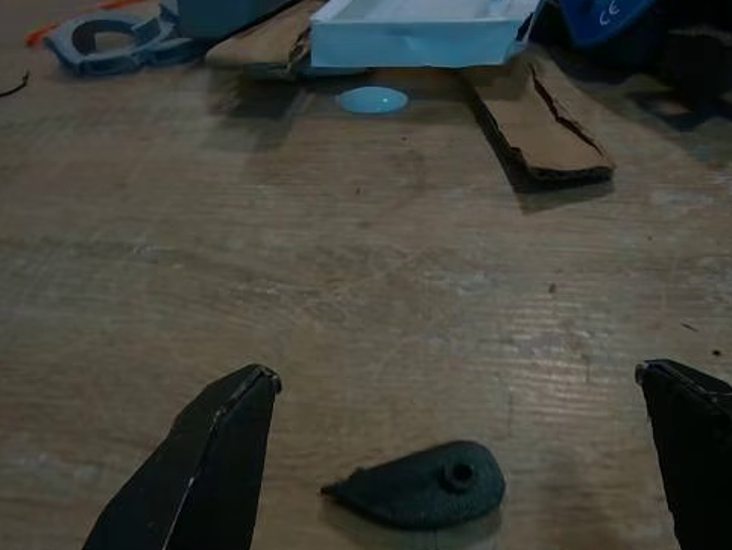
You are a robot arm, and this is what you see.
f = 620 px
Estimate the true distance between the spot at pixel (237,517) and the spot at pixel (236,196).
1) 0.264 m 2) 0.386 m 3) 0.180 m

3) 0.180 m

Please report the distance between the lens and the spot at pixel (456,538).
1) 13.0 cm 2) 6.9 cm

1) 13.0 cm

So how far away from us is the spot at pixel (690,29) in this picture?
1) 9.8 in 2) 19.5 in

1) 9.8 in

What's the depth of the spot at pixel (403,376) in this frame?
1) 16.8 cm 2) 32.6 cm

1) 16.8 cm

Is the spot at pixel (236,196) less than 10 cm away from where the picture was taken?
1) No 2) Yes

1) No

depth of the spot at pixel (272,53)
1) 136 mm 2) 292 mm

2) 292 mm

